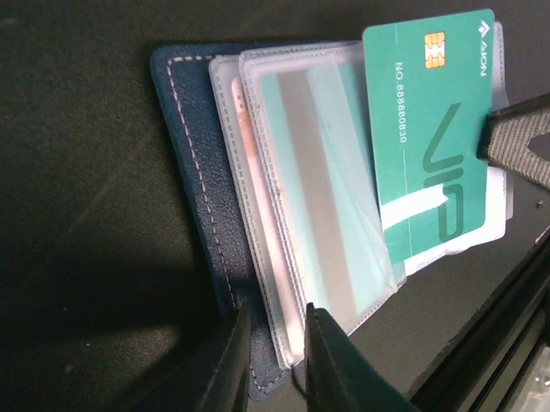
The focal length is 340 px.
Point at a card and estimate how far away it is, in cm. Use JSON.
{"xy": [428, 66], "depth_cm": 11.6}
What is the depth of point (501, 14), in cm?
22.2
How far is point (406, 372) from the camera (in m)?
0.163
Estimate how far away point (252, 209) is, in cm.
9.5
